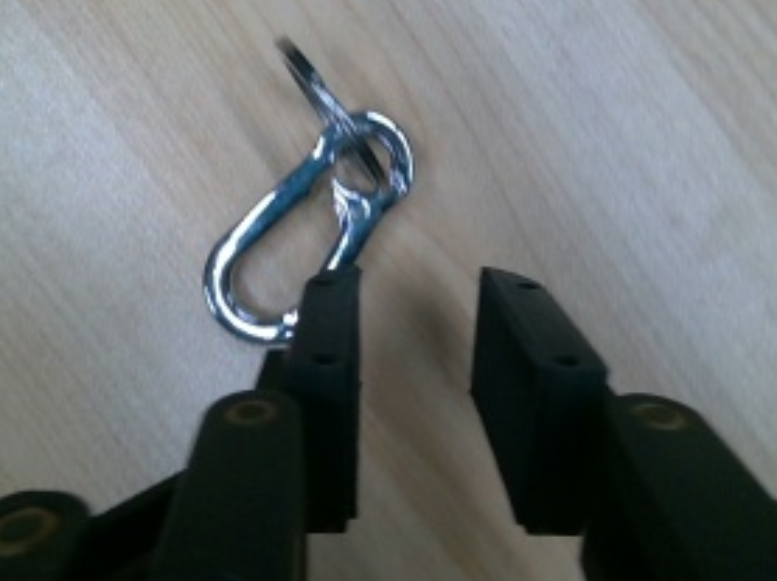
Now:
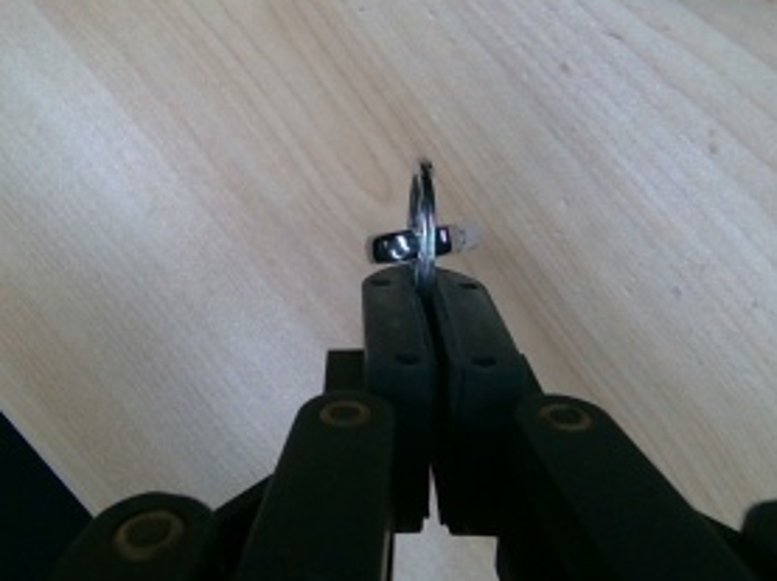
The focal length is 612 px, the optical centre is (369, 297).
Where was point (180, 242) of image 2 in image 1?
[99, 210]
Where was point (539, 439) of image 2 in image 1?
on the gripper
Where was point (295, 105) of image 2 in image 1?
[285, 8]
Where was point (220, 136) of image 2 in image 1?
[167, 49]
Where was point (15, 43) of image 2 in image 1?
out of view
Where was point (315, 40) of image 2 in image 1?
out of view
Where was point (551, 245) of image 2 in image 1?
[657, 237]
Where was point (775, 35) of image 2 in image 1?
out of view
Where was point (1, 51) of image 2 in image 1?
out of view
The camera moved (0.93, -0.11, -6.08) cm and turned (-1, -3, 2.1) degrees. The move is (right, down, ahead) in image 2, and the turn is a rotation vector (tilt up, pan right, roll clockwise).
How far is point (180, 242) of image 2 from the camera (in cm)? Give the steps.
Same point in image 1: (99, 210)
Lens distortion: small
Corrected for the turn = (99, 210) rotated by (1, 3, -2.1) degrees = (133, 210)
Shift in x = 133 - 180 = -47 px
Pixels from centre = 133 - 369 = -236 px
Depth = (focal length · move right - pixels from centre · move ahead) / shift = (612 · 0.93 - (-236) · (-6.08)) / (-47) = (569.16 - 1434.88) / (-47) = -865.72 / (-47) = 18.4 cm
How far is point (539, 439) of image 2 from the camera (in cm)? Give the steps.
Same point in image 1: it moves with the camera, so can't triangulate
Depth ≈ 6.8 cm
